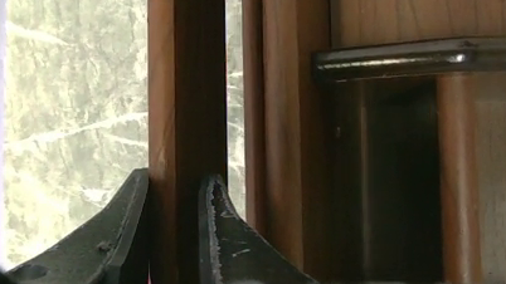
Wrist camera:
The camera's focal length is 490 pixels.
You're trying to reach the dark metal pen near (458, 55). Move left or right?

Right.

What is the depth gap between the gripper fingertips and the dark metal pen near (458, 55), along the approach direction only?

1.2cm.

